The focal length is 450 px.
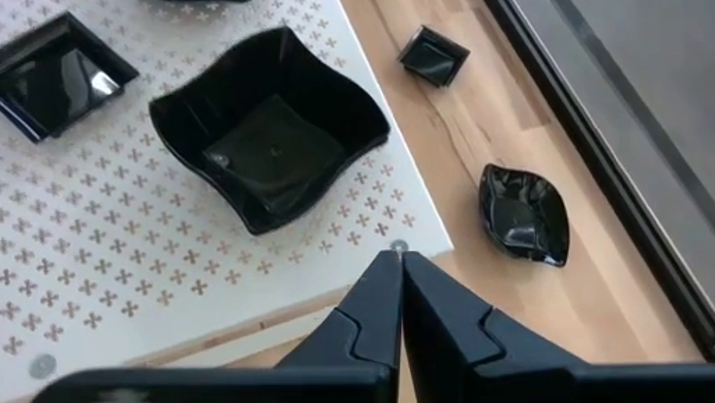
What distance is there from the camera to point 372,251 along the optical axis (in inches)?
9.39

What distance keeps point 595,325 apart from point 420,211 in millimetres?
254

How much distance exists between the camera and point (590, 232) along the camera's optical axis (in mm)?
436

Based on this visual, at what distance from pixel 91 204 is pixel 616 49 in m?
2.02

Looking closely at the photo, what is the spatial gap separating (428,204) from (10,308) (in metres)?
0.21

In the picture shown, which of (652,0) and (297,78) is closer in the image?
(297,78)

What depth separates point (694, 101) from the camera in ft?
5.61

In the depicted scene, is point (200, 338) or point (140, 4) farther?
point (140, 4)

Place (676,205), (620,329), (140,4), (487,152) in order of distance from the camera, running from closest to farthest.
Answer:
1. (140,4)
2. (620,329)
3. (487,152)
4. (676,205)

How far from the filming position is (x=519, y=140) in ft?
1.54

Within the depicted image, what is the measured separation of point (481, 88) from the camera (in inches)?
19.36

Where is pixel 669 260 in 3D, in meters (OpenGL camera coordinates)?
(0.294, -0.055, -0.417)

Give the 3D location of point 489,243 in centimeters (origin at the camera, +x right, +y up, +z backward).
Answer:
(12.3, -3.9, -41.8)

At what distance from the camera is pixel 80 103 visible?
0.24 meters

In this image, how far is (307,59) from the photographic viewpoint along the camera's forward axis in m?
0.24

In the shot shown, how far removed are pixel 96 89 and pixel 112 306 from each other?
116mm

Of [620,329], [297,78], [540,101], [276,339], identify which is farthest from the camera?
[540,101]

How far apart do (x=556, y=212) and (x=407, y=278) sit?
36.4cm

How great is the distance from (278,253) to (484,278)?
0.23 meters

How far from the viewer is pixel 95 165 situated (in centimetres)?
23.8

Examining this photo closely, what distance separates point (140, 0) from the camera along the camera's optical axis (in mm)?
285

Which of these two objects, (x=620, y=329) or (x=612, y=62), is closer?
(x=620, y=329)

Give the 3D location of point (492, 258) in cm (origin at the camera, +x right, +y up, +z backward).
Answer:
(12.4, -5.2, -41.3)
